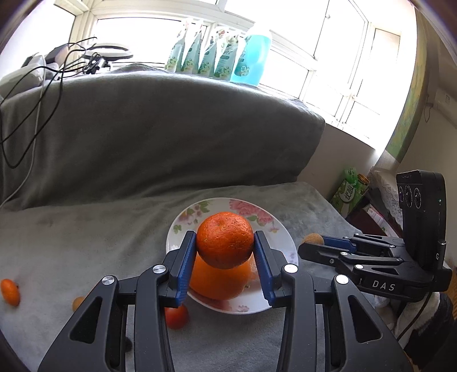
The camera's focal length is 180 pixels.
- Range to the flowered white plate located at (251, 301)?
[A] 17 cm
[B] 11 cm
[C] 41 cm
[D] 26 cm
- A
- What gripper opening do I need for the mandarin located at (226, 234)?
[A] 4 cm
[B] 2 cm
- A
